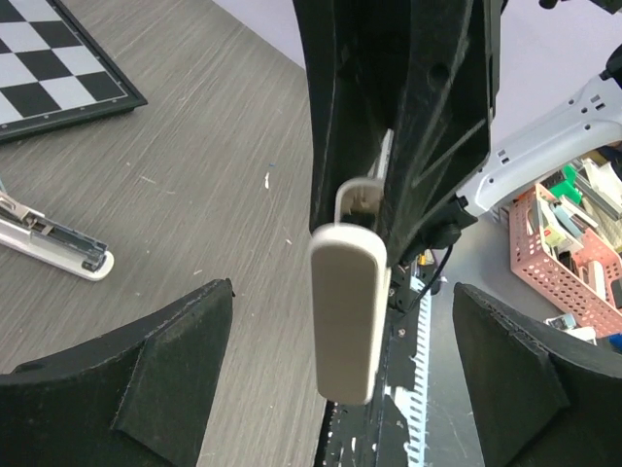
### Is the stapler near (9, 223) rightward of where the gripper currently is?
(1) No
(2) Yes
1

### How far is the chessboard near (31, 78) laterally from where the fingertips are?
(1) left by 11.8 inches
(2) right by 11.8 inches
1

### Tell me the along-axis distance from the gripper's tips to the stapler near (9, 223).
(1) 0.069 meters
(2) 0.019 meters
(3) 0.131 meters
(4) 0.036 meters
3

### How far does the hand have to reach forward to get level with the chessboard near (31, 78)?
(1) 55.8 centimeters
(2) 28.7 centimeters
2

